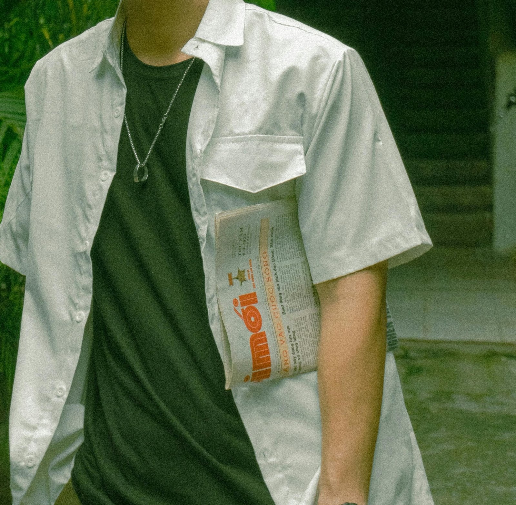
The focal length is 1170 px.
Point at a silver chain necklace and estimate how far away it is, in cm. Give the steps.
Pixel: (160, 125)
Edge pixels: (126, 18), (145, 180)
Size in pixels = sqrt((145 - 126)**2 + (180 - 18)**2) = 163 px
Physical size ~ 24.7 cm
Distance from the camera = focal length * physical size / size in pixels = 1170 * 24.7 / 163 = 177.3 cm
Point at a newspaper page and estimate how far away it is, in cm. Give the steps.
Pixel: (266, 294)
Edge pixels: (254, 206), (278, 378)
Size in pixels = sqrt((278 - 254)**2 + (378 - 206)**2) = 174 px
Physical size ~ 25.4 cm
Distance from the camera = focal length * physical size / size in pixels = 1170 * 25.4 / 174 = 170.8 cm
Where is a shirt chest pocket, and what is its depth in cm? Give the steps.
Pixel: (251, 169)
Edge pixels: (201, 181), (304, 157)
Size in pixels = sqrt((304 - 201)**2 + (181 - 157)**2) = 106 px
Physical size ~ 15.4 cm
Distance from the camera = focal length * physical size / size in pixels = 1170 * 15.4 / 106 = 170.0 cm
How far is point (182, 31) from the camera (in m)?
1.787
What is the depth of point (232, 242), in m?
1.710
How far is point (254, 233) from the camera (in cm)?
171.5
